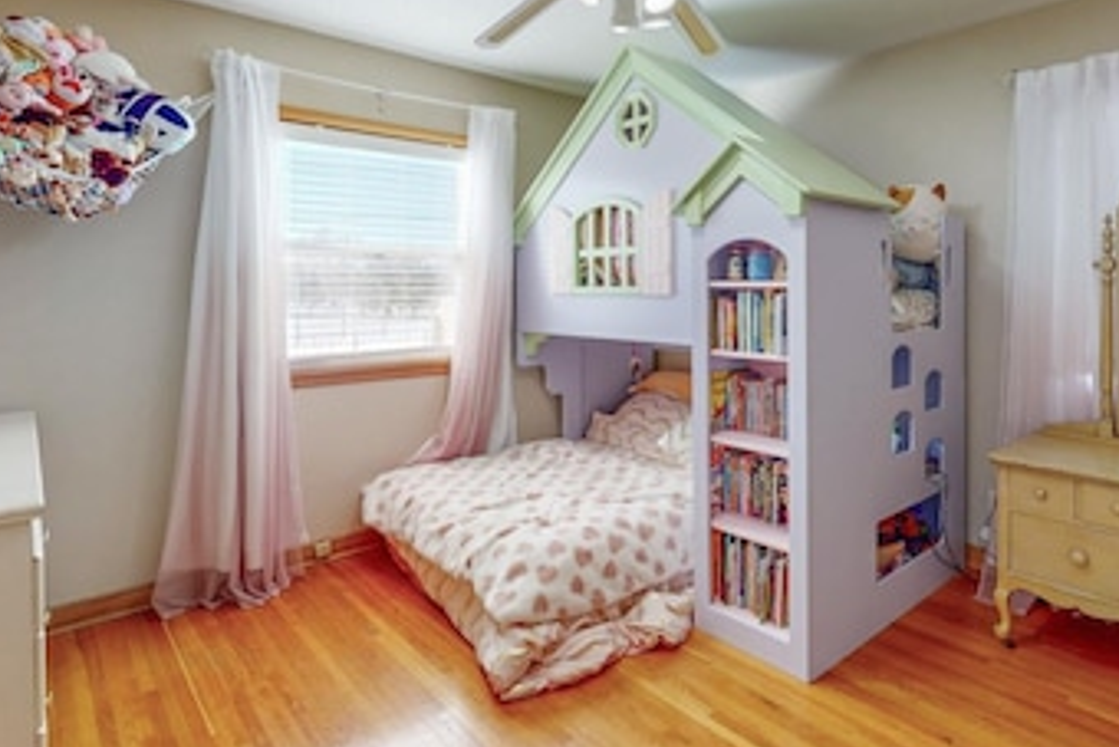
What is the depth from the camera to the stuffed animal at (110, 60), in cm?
209.2
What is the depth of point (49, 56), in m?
1.91
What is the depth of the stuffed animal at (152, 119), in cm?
218.6
